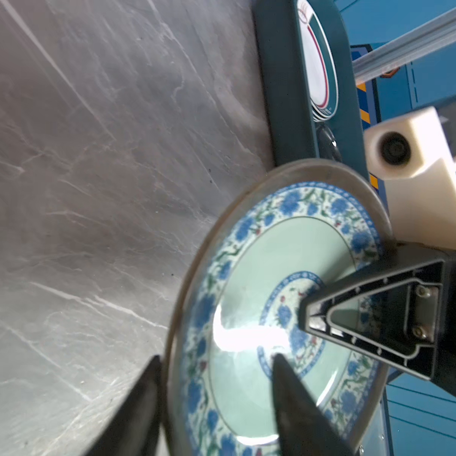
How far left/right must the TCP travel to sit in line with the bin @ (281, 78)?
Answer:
right: 8.5 centimetres
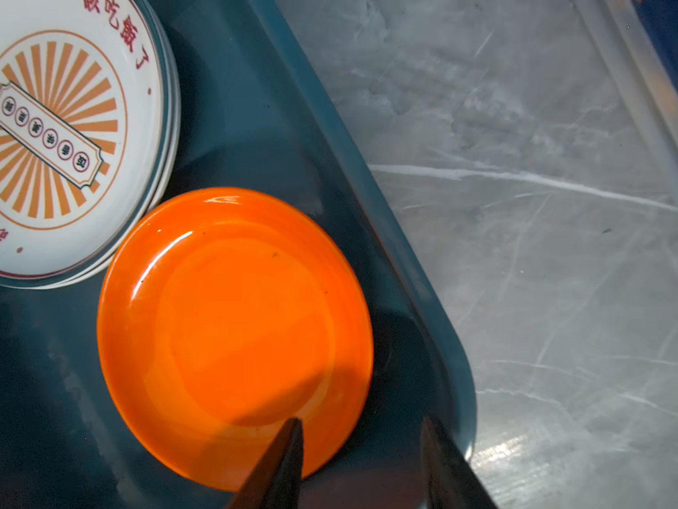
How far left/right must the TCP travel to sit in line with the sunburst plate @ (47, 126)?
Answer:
left: 19.0 centimetres
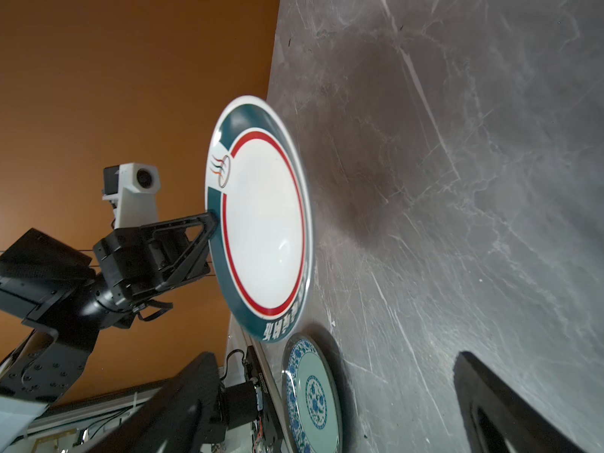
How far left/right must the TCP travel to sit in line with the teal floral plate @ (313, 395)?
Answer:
left: 2.9 centimetres
